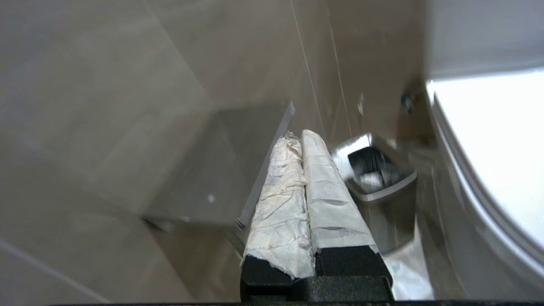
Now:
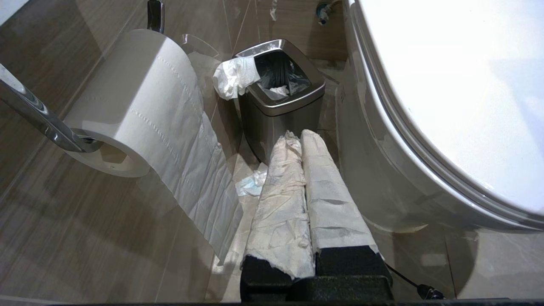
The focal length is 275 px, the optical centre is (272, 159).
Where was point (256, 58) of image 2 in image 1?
[349, 155]
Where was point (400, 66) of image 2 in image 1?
[488, 162]
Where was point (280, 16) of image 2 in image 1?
[367, 110]
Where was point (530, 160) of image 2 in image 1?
out of view
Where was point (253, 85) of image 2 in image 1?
[349, 180]
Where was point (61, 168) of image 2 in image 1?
[229, 264]
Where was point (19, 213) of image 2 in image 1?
[211, 294]
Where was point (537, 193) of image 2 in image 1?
out of view
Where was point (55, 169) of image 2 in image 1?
[227, 265]
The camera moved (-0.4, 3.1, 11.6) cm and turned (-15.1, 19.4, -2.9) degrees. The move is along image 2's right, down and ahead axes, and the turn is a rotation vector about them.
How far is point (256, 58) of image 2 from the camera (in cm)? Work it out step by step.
Match in image 1: (349, 155)
Lens distortion: small
Without the rotation = (349, 155) rotated by (15.1, -19.4, 2.9) degrees = (256, 83)
Disparity in y = 83 - 58 = 25 px
Pixels from centre = 83 - 159 = -76 px
Depth = (focal length × move down - pixels from centre × move ahead) / disparity = (275 × 3.1 - (-76) × 11.6) / 25 = (852.5 - (-881.6)) / 25 = 1734.1 / 25 = 69.4 cm
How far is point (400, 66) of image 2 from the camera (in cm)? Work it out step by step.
Match in image 1: (488, 162)
Lens distortion: small
Without the rotation = (488, 162) rotated by (15.1, -19.4, 2.9) degrees = (370, 101)
Disparity in y = 101 - 66 = 35 px
Pixels from centre = 101 - 159 = -58 px
Depth = (focal length × move down - pixels from centre × move ahead) / disparity = (275 × 3.1 - (-58) × 11.6) / 35 = (852.5 - (-672.8)) / 35 = 1525.3 / 35 = 43.6 cm
